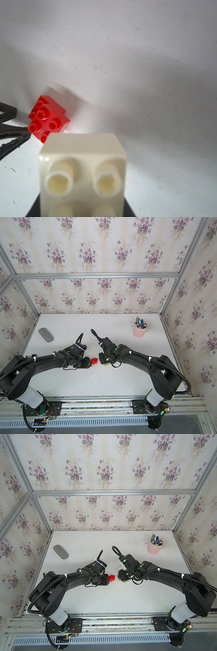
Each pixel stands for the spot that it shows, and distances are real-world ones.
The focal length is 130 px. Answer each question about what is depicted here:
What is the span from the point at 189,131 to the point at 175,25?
105 mm

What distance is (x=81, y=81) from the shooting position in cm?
15.7

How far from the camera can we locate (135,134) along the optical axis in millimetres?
163

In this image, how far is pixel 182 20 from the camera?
15.5 cm

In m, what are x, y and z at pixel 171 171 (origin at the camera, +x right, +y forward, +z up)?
(0.066, 0.166, -0.064)

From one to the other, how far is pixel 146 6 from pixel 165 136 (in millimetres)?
134

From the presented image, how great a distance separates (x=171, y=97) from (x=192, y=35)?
6.1 cm

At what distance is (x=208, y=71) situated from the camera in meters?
0.159

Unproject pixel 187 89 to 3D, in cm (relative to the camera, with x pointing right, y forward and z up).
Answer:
(7.9, 16.0, 1.9)

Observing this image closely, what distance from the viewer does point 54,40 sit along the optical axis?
153 millimetres

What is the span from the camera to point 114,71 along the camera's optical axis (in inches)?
6.19

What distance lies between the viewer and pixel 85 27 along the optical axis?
0.503ft

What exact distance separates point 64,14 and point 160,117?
6.26 inches

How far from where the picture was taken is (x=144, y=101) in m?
0.160

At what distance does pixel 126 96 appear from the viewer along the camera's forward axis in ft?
0.523

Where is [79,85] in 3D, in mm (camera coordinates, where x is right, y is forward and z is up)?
(-36, 157, 26)

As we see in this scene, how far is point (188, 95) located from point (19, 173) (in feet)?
0.754

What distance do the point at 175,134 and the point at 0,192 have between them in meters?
0.249
